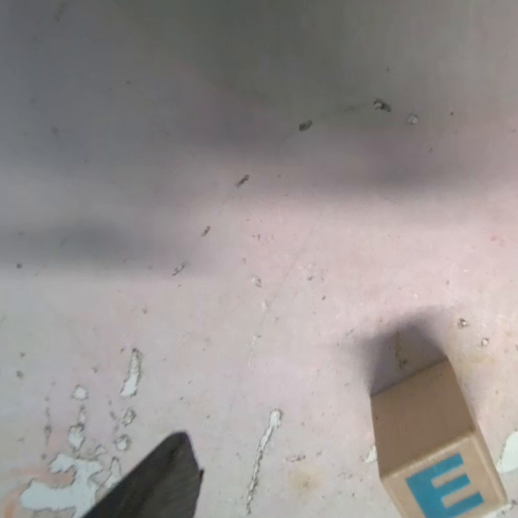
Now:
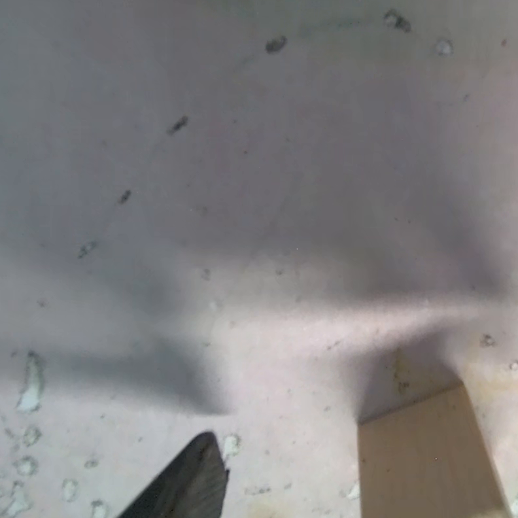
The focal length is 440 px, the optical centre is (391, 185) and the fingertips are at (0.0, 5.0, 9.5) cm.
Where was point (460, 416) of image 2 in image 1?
[446, 383]
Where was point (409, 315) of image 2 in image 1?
[403, 306]
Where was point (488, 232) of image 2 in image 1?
[454, 241]
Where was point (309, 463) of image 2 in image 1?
[335, 432]
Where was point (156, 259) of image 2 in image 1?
[225, 274]
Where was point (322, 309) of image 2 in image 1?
[340, 305]
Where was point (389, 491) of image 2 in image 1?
[395, 445]
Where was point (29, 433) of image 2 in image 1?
[127, 415]
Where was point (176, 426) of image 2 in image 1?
[235, 404]
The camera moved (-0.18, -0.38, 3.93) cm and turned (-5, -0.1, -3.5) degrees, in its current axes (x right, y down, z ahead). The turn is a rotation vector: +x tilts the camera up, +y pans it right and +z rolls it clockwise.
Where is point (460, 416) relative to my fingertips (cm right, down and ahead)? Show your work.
In image 1: (446, 383)
Lens distortion: small
Corrected for the turn = (446, 383) rotated by (5, 0.1, 3.5) degrees = (434, 341)
Shift in y = 341 - 416 = -75 px
Pixels from centre = 341 - 185 = 156 px
Depth = (focal length * move down - pixels from centre * move ahead) / shift = (440 * (-0.38) - 156 * 3.93) / (-75) = (-167.2 - 613.08) / (-75) = -780.28 / (-75) = 10.4 cm
Right of the camera ≈ 1.6 cm
Down from the camera ≈ 5.1 cm
Offset = (right, down, depth) - fingertips = (1.6, 5.1, 10.4) - (0.0, 5.0, 9.5) = (1.6, 0.1, 0.9) cm
Would the fingertips close on that exact spot? maybe
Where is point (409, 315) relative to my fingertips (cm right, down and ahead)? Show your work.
In image 1: (403, 306)
Lens distortion: small
Corrected for the turn = (403, 306) rotated by (5, 0.1, 3.5) degrees = (397, 266)
Shift in y = 266 - 315 = -49 px
Pixels from centre = 266 - 185 = 81 px
Depth = (focal length * move down - pixels from centre * move ahead) / shift = (440 * (-0.38) - 81 * 3.93) / (-49) = (-167.2 - 318.33) / (-49) = -485.53 / (-49) = 9.9 cm
Right of the camera ≈ 0.4 cm
Down from the camera ≈ 2.7 cm
Offset = (right, down, depth) - fingertips = (0.4, 2.7, 9.9) - (0.0, 5.0, 9.5) = (0.4, -2.3, 0.4) cm
Would the fingertips close on that exact spot? no
